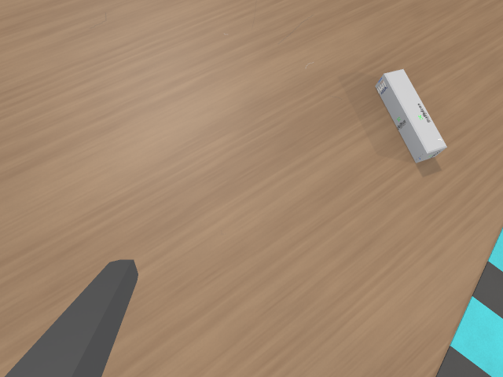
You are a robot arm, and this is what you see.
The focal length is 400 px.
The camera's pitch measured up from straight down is 22°.
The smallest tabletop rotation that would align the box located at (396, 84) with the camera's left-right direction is 69°.
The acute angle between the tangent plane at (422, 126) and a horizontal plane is 0°.
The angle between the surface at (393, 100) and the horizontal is 89°.
